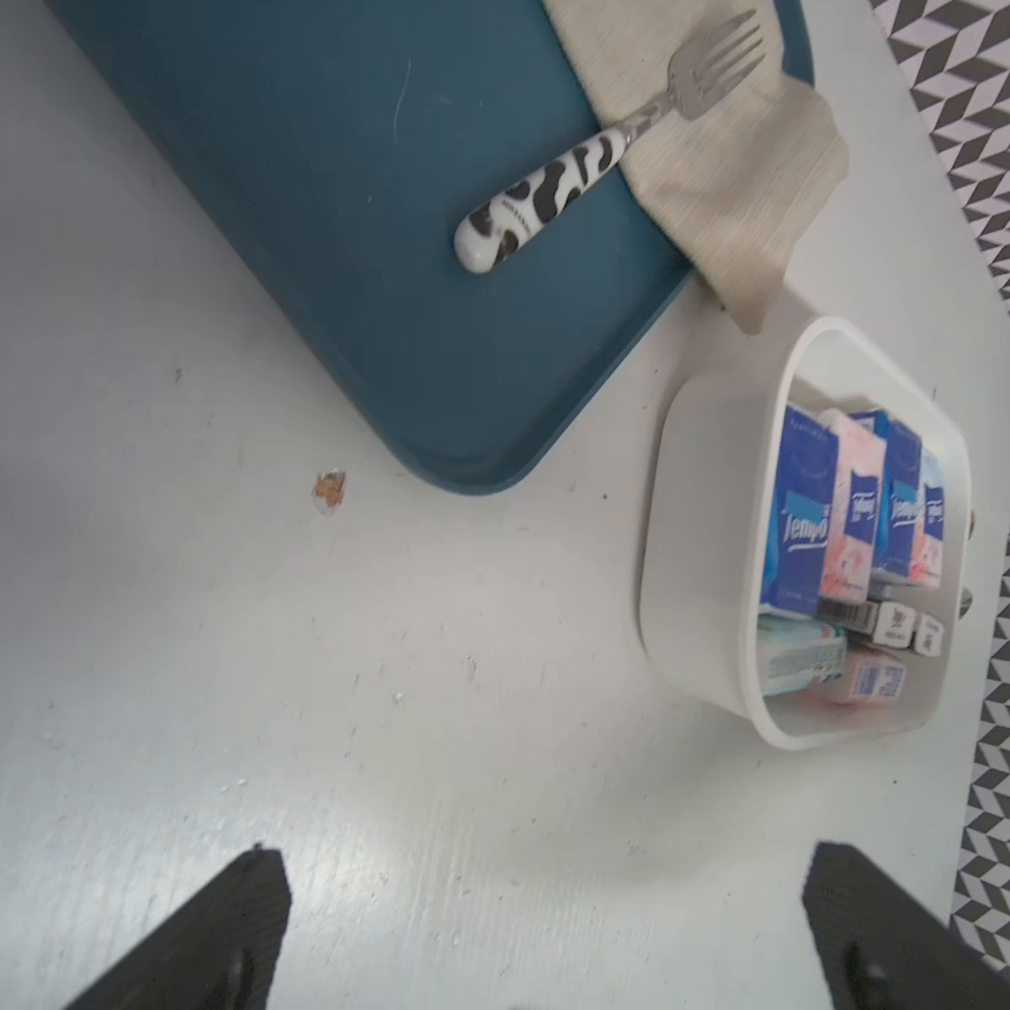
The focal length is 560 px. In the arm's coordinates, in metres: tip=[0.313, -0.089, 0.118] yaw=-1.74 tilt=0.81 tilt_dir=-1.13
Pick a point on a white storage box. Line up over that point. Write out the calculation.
White storage box: pixel (822, 369)
Spot straight below the gripper: (296, 699)
Gap right in the image ≈ 0.221 m
Gap up in the image ≈ 0.113 m
Image right, in the arm's axes = (cos(yaw), sin(yaw)) = (cos(-1.74), sin(-1.74)) = (-0.168, -0.986)
Image up, in the arm's axes = (-sin(yaw), cos(yaw)) = (0.986, -0.168)
Move = gap right × image right + gap up × image up = 0.221 × (-0.168, -0.986) + 0.113 × (0.986, -0.168) = (0.074, -0.237) m
Target = tip + move = (0.313, -0.089) + (0.074, -0.237) = (0.387, -0.326) m
Distance to move = √(0.074² + (-0.237)²) = 0.248 m
Already lined up (within 0.02 m)? 0.248 ≥ 0.02, so no
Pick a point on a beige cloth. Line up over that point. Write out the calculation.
Beige cloth: pixel (733, 177)
Spot straight below the gripper: (296, 699)
Gap right in the image ≈ 0.184 m
Gap up in the image ≈ 0.192 m
Image right, in the arm's axes = (cos(yaw), sin(yaw)) = (cos(-1.74), sin(-1.74)) = (-0.168, -0.986)
Image up, in the arm's axes = (-sin(yaw), cos(yaw)) = (0.986, -0.168)
Move = gap right × image right + gap up × image up = 0.184 × (-0.168, -0.986) + 0.192 × (0.986, -0.168) = (0.158, -0.214) m
Target = tip + move = (0.313, -0.089) + (0.158, -0.214) = (0.471, -0.303) m
Distance to move = √(0.158² + (-0.214)²) = 0.266 m
Already lined up (within 0.02 m)? 0.266 ≥ 0.02, so no
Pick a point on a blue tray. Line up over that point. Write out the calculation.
Blue tray: pixel (340, 124)
Spot straight below the gripper: (296, 699)
Gap right in the image ≈ 0.012 m
Gap up in the image ≈ 0.158 m
Image right, in the arm's axes = (cos(yaw), sin(yaw)) = (cos(-1.74), sin(-1.74)) = (-0.168, -0.986)
Image up, in the arm's axes = (-sin(yaw), cos(yaw)) = (0.986, -0.168)
Move = gap right × image right + gap up × image up = 0.012 × (-0.168, -0.986) + 0.158 × (0.986, -0.168) = (0.154, -0.038) m
Target = tip + move = (0.313, -0.089) + (0.154, -0.038) = (0.467, -0.127) m
Distance to move = √(0.154² + (-0.038)²) = 0.159 m
Already lined up (within 0.02 m)? 0.159 ≥ 0.02, so no
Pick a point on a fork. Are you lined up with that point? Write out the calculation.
Fork: pixel (497, 229)
Spot straight below the gripper: (296, 699)
Gap right in the image ≈ 0.059 m
Gap up in the image ≈ 0.139 m
Image right, in the arm's axes = (cos(yaw), sin(yaw)) = (cos(-1.74), sin(-1.74)) = (-0.168, -0.986)
Image up, in the arm's axes = (-sin(yaw), cos(yaw)) = (0.986, -0.168)
Move = gap right × image right + gap up × image up = 0.059 × (-0.168, -0.986) + 0.139 × (0.986, -0.168) = (0.127, -0.082) m
Target = tip + move = (0.313, -0.089) + (0.127, -0.082) = (0.440, -0.171) m
Distance to move = √(0.127² + (-0.082)²) = 0.151 m
Lined up (within 0.02 m)? 0.151 ≥ 0.02, so no
